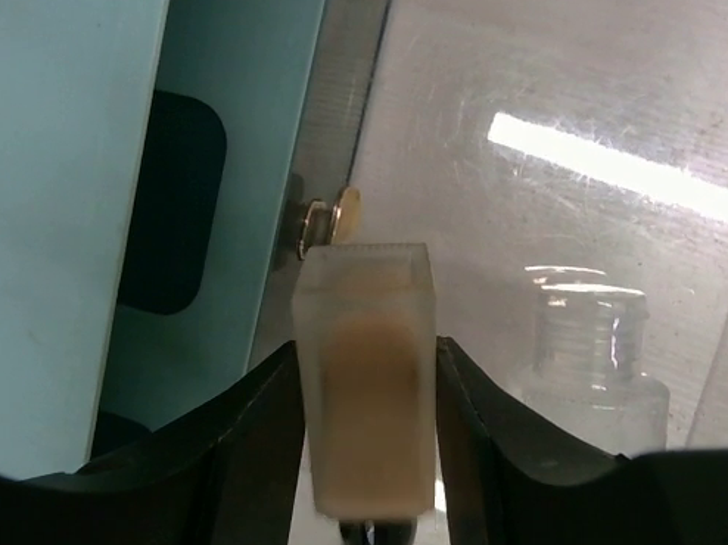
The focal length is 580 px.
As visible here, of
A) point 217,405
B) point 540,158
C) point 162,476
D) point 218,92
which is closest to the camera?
point 162,476

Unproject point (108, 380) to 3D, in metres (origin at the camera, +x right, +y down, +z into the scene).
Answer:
(-0.086, 0.036, 0.198)

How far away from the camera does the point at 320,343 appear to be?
0.131 meters

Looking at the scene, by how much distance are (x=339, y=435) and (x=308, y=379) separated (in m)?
0.015

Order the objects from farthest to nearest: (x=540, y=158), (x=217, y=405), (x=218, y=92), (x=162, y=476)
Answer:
(x=540, y=158) → (x=218, y=92) → (x=217, y=405) → (x=162, y=476)

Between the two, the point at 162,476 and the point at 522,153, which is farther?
the point at 522,153

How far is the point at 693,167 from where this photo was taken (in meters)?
0.234

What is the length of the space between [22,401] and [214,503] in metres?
0.073

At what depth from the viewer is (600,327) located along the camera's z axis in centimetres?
24.7

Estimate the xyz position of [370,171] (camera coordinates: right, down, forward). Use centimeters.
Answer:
(0.3, -4.5, 26.3)

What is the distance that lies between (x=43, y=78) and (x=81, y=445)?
73 mm

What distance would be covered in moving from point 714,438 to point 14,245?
26.4cm

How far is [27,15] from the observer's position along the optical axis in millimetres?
113

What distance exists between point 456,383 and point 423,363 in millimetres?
24

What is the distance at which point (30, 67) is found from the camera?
0.114 metres

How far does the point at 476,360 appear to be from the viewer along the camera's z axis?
0.260 meters

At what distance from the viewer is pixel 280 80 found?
17.6 centimetres

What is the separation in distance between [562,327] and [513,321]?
0.069ft

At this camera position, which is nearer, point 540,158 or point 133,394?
point 133,394

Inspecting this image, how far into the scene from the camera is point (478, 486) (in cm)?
7.3

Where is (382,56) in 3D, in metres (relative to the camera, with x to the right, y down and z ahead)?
(0.008, -0.095, 0.256)

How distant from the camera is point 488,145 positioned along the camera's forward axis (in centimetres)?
25.1

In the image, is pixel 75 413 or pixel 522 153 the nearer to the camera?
pixel 75 413
